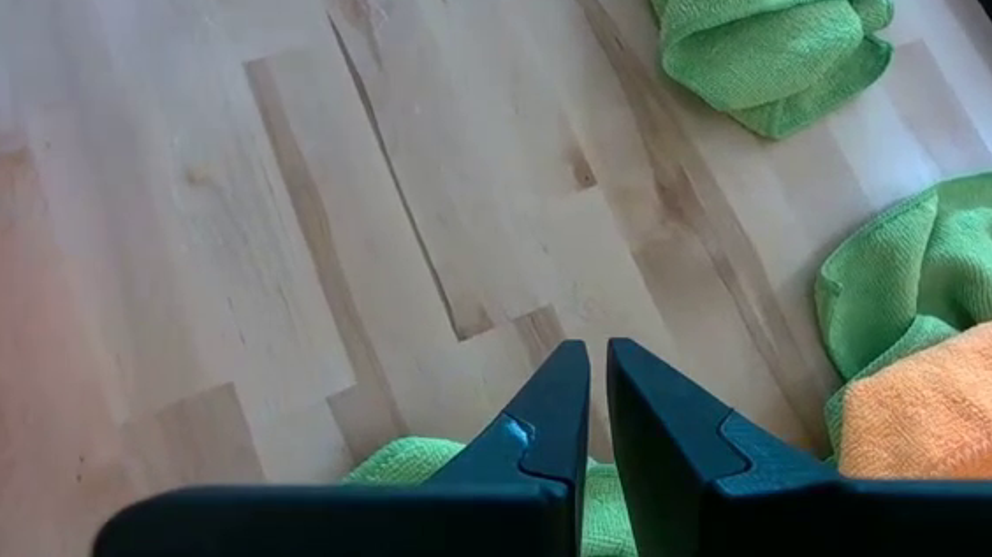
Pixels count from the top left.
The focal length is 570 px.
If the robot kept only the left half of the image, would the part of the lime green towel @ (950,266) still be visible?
no
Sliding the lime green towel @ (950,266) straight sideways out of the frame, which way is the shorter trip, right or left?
right
